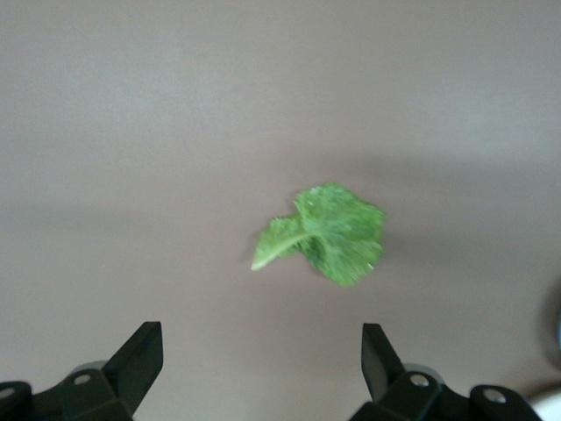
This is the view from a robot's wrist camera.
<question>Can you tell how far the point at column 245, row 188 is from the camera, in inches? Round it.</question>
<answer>About 17 in</answer>
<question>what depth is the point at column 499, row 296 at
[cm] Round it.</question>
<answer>About 46 cm</answer>
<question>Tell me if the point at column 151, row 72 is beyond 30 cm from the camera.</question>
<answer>Yes</answer>
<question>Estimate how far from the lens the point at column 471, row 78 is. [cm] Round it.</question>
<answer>About 40 cm</answer>
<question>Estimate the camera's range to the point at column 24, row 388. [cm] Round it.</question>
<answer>About 11 cm</answer>
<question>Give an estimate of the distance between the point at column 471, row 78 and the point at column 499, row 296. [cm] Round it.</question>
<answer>About 29 cm</answer>
